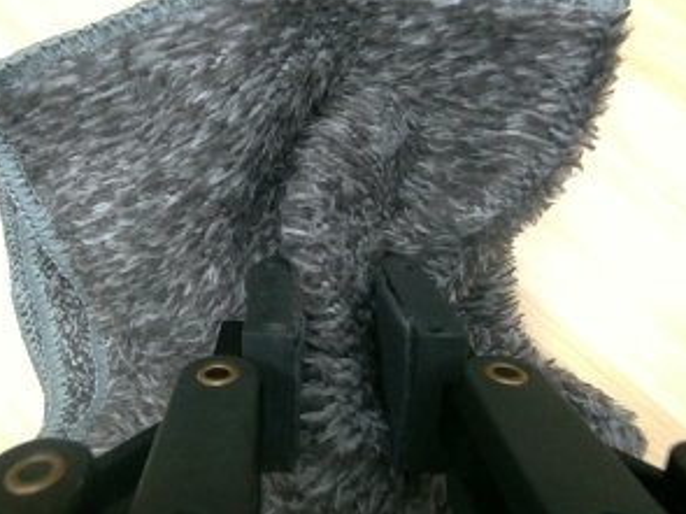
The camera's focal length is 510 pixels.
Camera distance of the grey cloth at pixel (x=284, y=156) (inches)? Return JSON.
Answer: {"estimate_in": 4.1}
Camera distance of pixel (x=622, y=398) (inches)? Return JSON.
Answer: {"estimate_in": 5.5}
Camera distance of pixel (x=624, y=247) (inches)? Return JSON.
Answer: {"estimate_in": 5.9}
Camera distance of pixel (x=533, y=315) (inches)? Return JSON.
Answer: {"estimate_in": 5.6}
